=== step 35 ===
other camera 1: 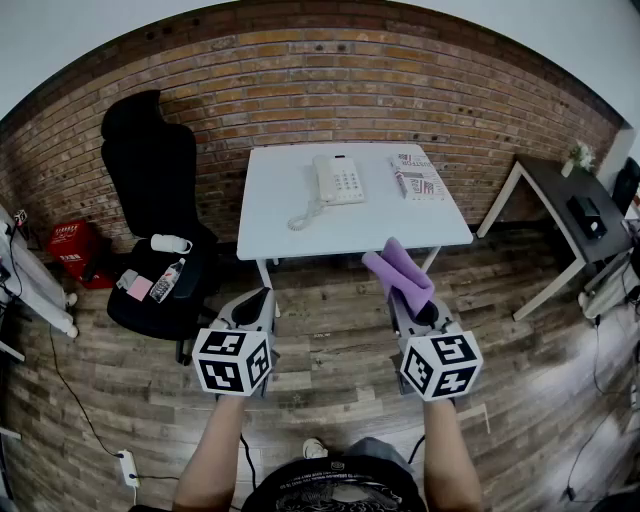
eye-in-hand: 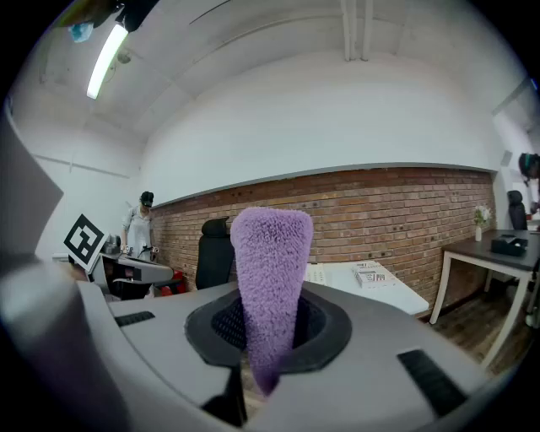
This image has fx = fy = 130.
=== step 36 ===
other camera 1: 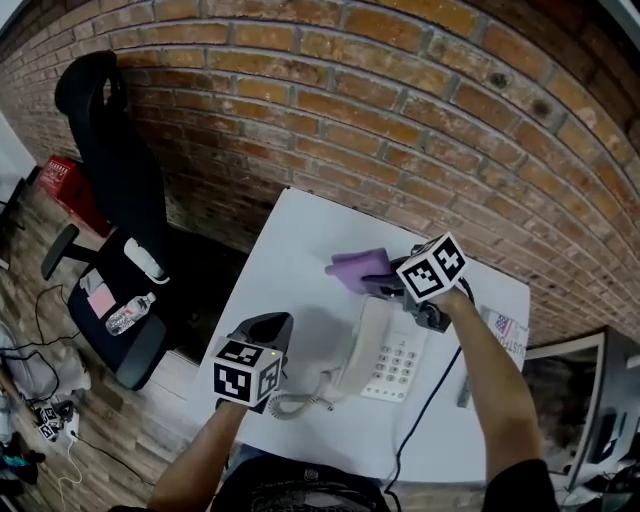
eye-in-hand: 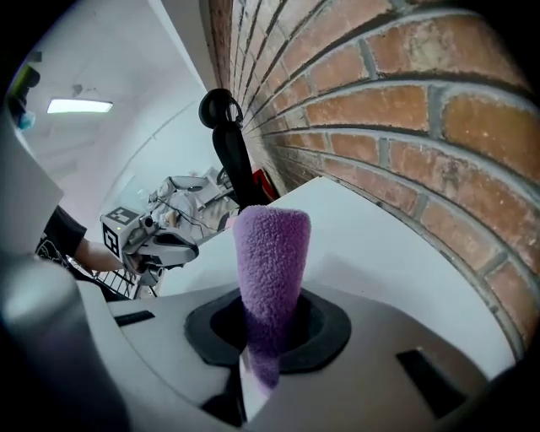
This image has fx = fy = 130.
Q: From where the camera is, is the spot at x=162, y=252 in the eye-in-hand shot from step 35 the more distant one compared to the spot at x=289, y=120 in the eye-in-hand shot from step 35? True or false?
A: true
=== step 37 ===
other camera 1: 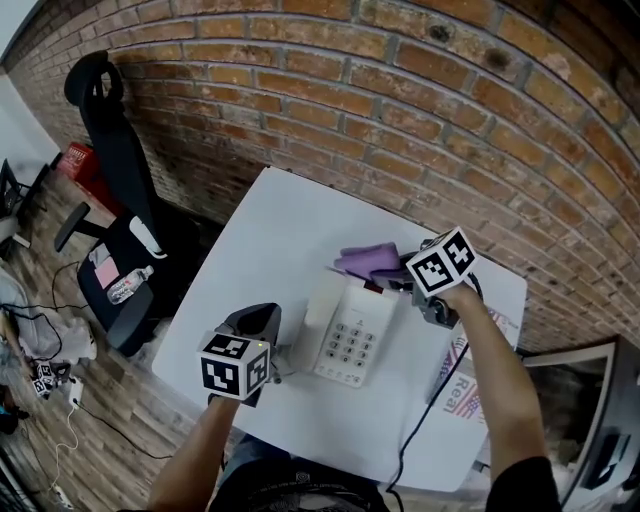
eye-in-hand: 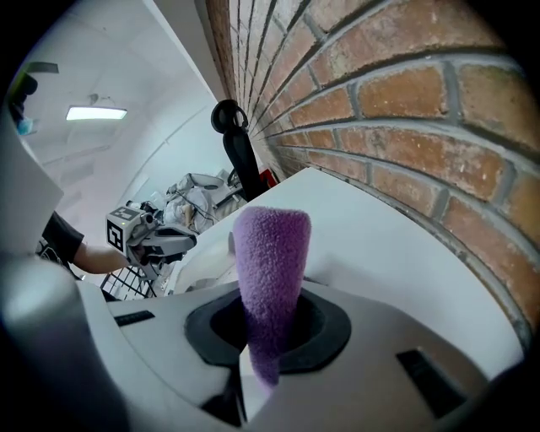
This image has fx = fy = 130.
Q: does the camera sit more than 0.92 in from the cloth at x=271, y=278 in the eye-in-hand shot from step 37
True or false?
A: true
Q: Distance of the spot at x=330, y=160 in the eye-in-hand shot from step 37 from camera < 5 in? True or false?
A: false
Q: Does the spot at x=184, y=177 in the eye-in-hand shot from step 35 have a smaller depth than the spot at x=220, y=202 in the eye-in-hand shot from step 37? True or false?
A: true
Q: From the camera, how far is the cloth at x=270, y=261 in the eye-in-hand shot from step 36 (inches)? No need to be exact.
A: 2 in
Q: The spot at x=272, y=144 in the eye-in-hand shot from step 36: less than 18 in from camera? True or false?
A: false
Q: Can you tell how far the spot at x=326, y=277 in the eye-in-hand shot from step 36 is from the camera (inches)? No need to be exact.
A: 6 in
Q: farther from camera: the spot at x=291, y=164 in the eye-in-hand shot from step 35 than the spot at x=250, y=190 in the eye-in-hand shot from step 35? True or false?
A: false
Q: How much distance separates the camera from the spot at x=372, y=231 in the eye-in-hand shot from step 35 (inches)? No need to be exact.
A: 31 in
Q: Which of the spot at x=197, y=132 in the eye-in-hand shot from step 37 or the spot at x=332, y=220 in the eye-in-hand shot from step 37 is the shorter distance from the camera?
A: the spot at x=332, y=220 in the eye-in-hand shot from step 37
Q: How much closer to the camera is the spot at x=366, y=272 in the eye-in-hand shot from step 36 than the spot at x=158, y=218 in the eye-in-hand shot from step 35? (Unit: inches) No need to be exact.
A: 61 in
